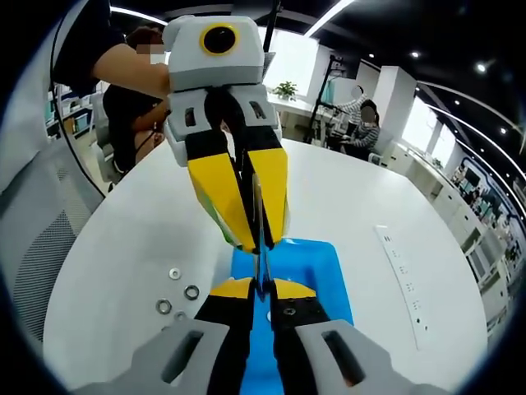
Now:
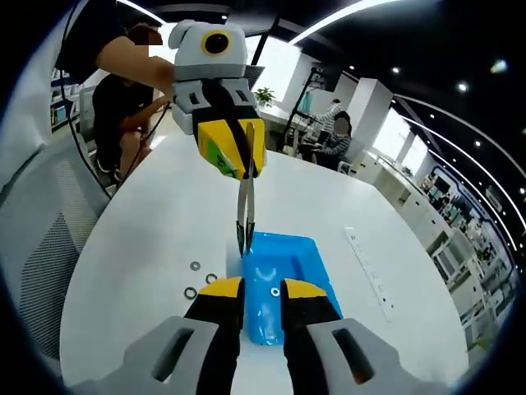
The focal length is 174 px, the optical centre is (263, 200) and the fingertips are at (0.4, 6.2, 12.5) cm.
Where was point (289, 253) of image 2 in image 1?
[305, 262]
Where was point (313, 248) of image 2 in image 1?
[333, 255]
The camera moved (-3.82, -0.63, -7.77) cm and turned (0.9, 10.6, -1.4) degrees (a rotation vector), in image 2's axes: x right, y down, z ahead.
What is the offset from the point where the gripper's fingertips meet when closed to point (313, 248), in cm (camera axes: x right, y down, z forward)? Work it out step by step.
Match in image 1: (333, 255)
Lens distortion: too large to triangulate
Depth ≈ 28.0 cm
Right of the camera ≈ 8.5 cm
Down from the camera ≈ 8.0 cm
From the fingertips = (right, down, depth) − fingertips = (8.5, 8.0, 28.0) − (0.4, 6.2, 12.5) = (8.1, 1.8, 15.5) cm
Would closing now pinch that exact spot? no
